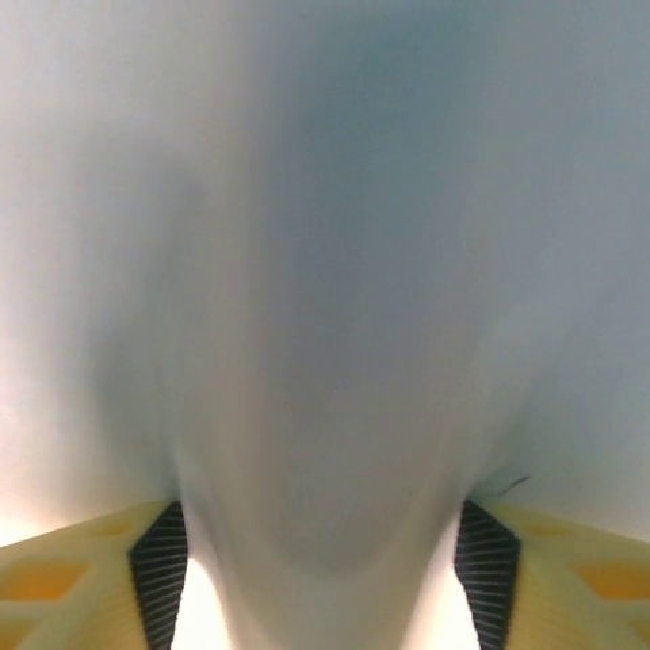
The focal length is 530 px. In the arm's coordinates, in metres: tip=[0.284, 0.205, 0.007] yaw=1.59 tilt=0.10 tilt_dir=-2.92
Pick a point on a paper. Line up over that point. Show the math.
Paper: pixel (328, 271)
Where the gripper would land: (324, 526)
Offset right in the image ≈ 0.001 m
Offset up in the image ≈ 0.047 m
Image right, in the arm's axes = (cos(yaw), sin(yaw)) = (cos(1.59), sin(1.59)) = (-0.019, 1.000)
Image up, in the arm's axes = (-sin(yaw), cos(yaw)) = (-1.000, -0.019)
Move = offset right * image right + offset up * image up = 0.001 * (-0.019, 1.000) + 0.047 * (-1.000, -0.019) = (-0.047, 0.000) m
New position = tip + move = (0.284, 0.205) + (-0.047, 0.000) = (0.237, 0.205) m
Distance to move = sqrt((-0.047)^2 + 0.000^2) = 0.047 m
Lined up already (within 0.02 m)? 0.047 >= 0.02, so no
